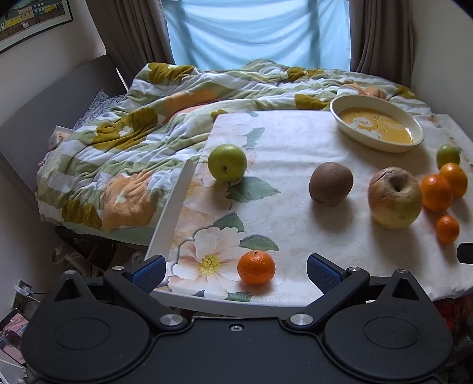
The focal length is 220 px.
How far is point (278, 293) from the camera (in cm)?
19.3
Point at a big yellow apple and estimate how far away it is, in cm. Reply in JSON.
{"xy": [395, 197], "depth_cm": 18.6}
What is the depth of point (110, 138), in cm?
79.2
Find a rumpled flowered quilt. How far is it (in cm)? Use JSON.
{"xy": [133, 141], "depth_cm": 82.2}
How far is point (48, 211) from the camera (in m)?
0.663
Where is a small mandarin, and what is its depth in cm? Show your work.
Pixel: (257, 267)
Endpoints: (237, 268), (275, 268)
Size in pixels = 275 - 237 = 38 px
Physical size ≈ 3.6 cm
Distance from the camera = focal length · physical size / size in pixels = 220 · 3.6 / 38 = 20.8 cm
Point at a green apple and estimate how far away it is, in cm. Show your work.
Pixel: (226, 162)
Endpoints: (208, 156), (245, 170)
Size in pixels = √((245 - 208)² + (170 - 156)²) = 40 px
Physical size ≈ 5.2 cm
Distance from the camera = focal length · physical size / size in pixels = 220 · 5.2 / 40 = 28.6 cm
